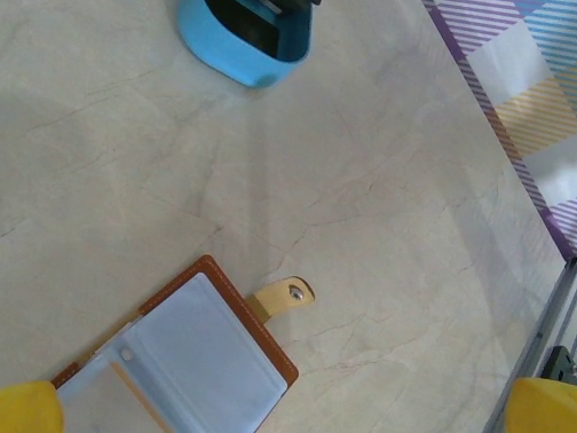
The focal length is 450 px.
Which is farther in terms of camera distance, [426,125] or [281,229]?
[426,125]

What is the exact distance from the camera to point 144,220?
0.911 ft

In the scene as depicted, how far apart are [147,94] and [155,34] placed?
0.175ft

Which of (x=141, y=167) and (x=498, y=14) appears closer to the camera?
(x=141, y=167)

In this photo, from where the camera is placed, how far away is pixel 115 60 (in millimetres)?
303

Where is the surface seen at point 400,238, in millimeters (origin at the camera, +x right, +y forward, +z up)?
(105, 427, -21)

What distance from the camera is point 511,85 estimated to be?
26.40 inches

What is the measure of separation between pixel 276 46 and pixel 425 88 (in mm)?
235

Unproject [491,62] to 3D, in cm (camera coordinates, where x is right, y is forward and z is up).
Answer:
(30.0, 67.6, 22.7)

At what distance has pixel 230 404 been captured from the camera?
261 mm

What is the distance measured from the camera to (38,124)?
0.846 ft

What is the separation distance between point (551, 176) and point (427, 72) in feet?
0.90

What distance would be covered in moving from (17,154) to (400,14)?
49.6 cm

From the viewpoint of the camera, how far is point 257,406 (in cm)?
27.1

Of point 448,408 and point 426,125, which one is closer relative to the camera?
point 448,408

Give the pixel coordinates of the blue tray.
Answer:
(245, 39)

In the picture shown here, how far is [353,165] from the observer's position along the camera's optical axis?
42.0 cm

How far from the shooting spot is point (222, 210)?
316 mm
